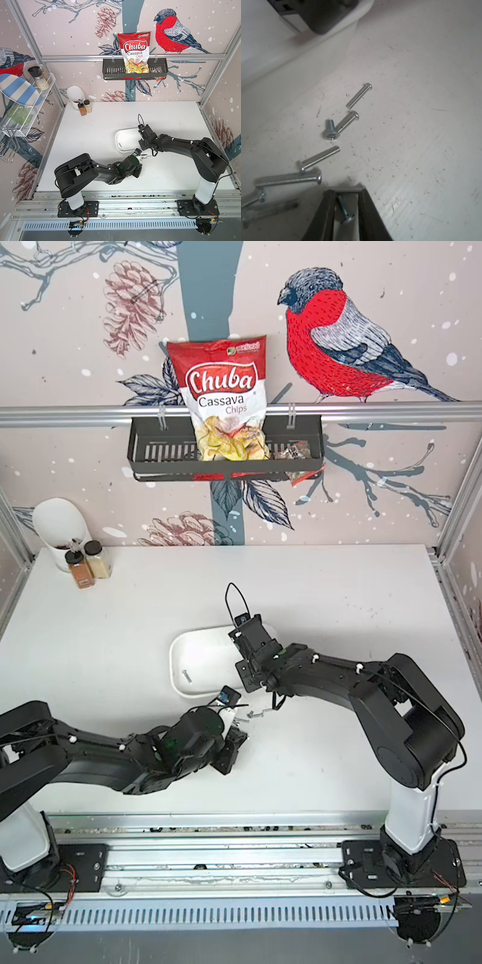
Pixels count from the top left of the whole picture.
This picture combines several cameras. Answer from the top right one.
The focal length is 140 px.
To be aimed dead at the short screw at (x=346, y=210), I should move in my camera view down.
